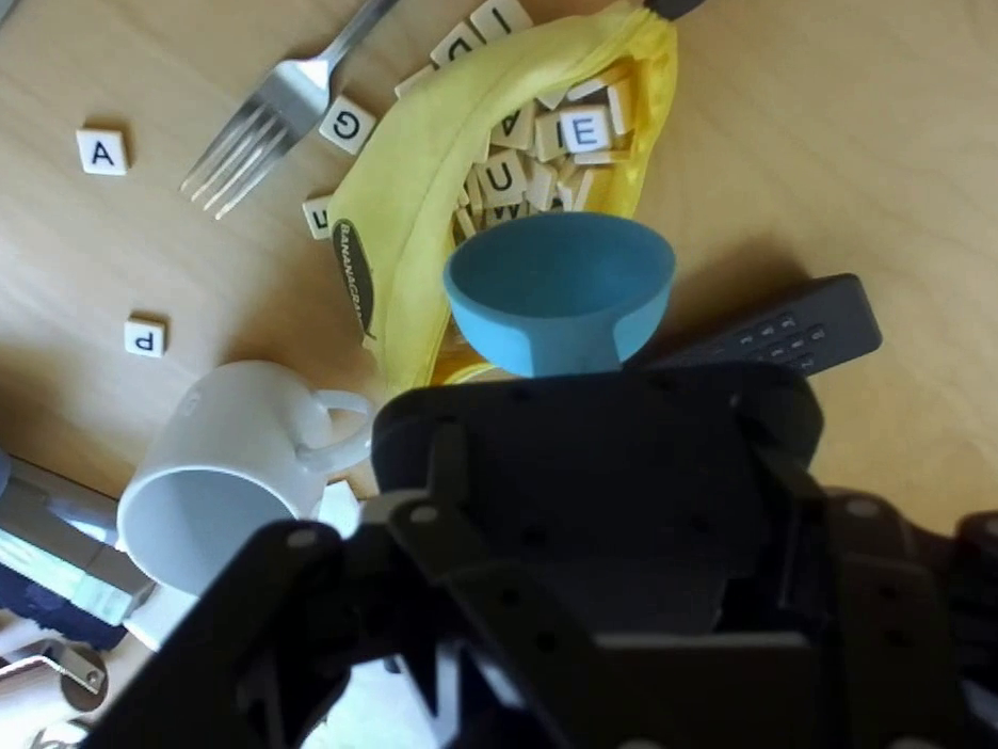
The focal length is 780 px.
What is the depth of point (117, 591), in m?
0.421
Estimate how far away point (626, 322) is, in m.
0.199
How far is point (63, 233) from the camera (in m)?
0.368
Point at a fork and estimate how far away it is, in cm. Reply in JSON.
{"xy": [298, 88], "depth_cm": 32.7}
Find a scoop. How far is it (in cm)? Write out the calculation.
Position in the image: (559, 269)
Edge pixels: (449, 301), (671, 286)
Apparent size = √((671 − 449)² + (301 − 286)²) = 223 px
Physical size ≈ 5.9 cm
Depth = focal length × physical size ÷ apparent size = 780 × 5.9 ÷ 223 = 20.6 cm
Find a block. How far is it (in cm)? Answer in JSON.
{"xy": [584, 129], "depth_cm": 31.5}
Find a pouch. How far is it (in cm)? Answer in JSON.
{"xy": [409, 184], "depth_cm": 31.0}
